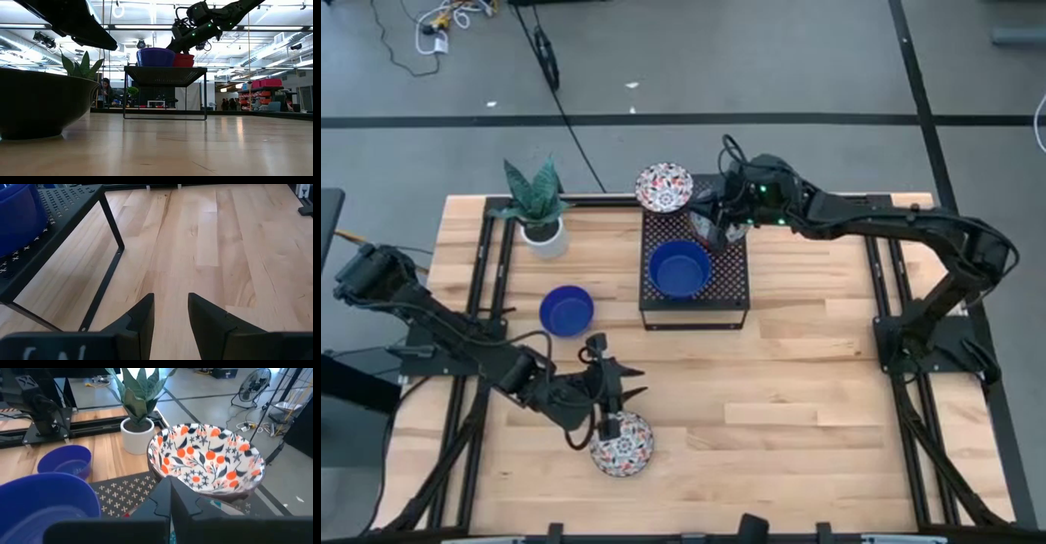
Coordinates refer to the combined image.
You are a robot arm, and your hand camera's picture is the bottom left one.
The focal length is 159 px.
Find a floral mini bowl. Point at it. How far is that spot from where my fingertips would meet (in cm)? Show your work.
Where the fingertips would meet: pixel (170, 484), depth ≈ 10.9 cm
Floral mini bowl: pixel (205, 461), depth ≈ 21.8 cm
Ahead = object depth - fingertip depth = 21.8 - 10.9 = 10.9 cm
Right of the fingertips ≈ 5.8 cm
Down from the fingertips ≈ -1.3 cm
Total distance = √(ahead² + right² + down²) = √(10.9² + 5.8² + (-1.3)²) = 12.4 cm
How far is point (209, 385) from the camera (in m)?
3.474
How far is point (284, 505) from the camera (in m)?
1.311
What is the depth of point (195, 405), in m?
2.718
